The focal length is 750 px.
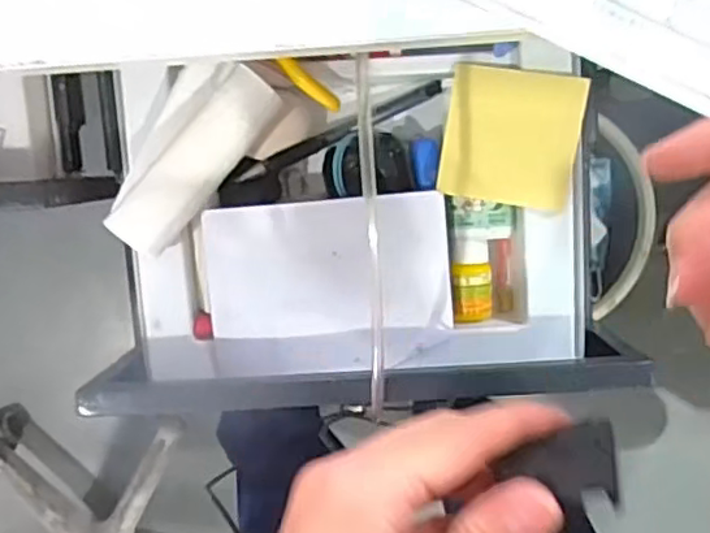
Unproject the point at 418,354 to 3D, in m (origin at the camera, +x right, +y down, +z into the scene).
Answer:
(0.038, 0.052, 0.445)

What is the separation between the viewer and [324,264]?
0.44 meters

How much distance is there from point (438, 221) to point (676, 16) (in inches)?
7.25

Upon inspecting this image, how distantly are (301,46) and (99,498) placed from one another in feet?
3.68

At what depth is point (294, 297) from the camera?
44.5 centimetres

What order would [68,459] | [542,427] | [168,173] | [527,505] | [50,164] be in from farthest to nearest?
[68,459]
[50,164]
[168,173]
[542,427]
[527,505]

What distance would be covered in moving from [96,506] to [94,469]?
0.06 m

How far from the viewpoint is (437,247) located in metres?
0.45

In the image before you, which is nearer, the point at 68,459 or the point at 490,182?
the point at 490,182

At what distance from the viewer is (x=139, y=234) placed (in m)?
0.41

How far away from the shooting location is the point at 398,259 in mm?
450

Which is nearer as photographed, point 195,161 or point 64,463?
point 195,161

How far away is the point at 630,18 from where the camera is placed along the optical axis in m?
0.29

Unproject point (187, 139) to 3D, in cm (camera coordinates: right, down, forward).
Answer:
(-9.2, -7.0, 40.9)

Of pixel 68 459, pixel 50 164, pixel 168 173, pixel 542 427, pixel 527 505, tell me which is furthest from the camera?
pixel 68 459

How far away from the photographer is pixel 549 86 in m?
0.43

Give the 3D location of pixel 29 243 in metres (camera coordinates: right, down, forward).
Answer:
(-0.499, -0.035, 1.142)

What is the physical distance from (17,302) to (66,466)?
0.923ft

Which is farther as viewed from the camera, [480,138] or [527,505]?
[480,138]

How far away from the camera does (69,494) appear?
1.22 m

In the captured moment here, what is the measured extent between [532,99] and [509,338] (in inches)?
5.55

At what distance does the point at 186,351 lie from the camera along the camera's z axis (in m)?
0.46

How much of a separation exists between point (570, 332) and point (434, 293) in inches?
3.38
